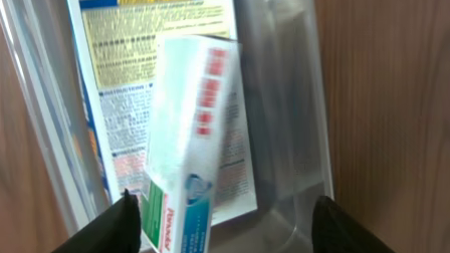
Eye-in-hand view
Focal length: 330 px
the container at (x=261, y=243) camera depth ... 29.6 centimetres
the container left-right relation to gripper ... right
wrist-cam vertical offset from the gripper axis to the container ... down 16.9 centimetres
